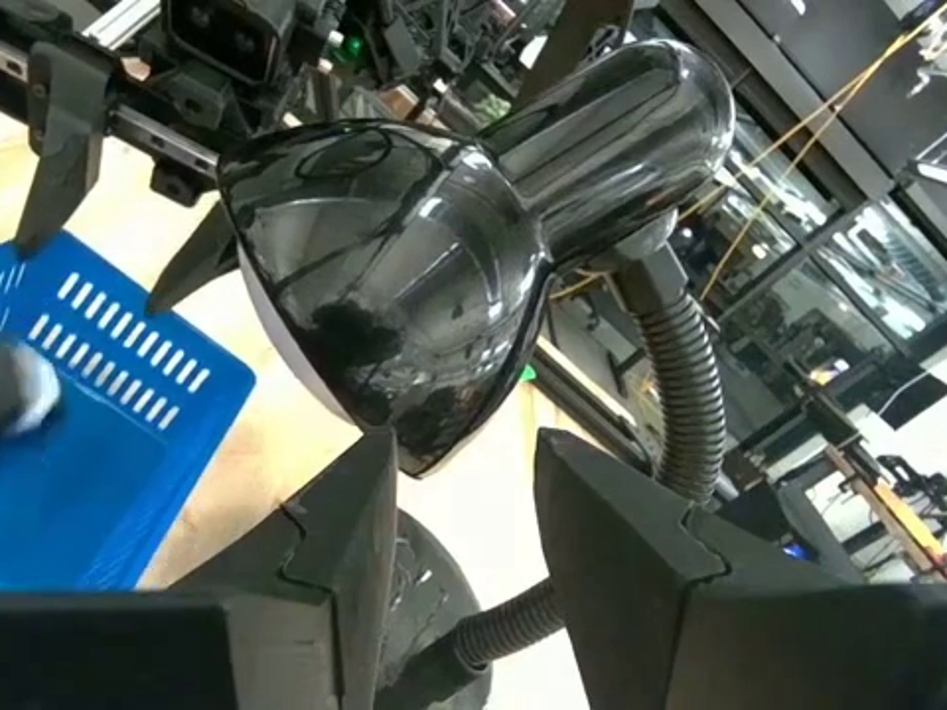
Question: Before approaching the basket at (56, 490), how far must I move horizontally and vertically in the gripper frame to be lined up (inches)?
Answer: left by 6.2 inches and down by 3.5 inches

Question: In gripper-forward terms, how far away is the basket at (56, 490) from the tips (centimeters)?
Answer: 12.6 centimeters

